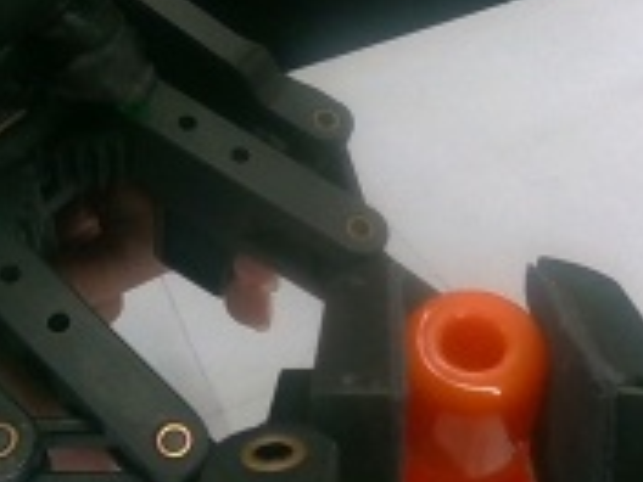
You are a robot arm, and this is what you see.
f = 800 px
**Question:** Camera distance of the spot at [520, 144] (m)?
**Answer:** 0.36 m.

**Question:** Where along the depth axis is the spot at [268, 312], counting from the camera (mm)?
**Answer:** 167 mm.

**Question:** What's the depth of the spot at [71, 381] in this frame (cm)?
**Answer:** 11 cm.

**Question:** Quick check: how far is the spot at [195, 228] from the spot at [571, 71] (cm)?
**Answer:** 31 cm.

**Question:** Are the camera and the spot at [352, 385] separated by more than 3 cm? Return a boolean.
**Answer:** True

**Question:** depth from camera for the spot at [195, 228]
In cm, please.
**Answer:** 16 cm.

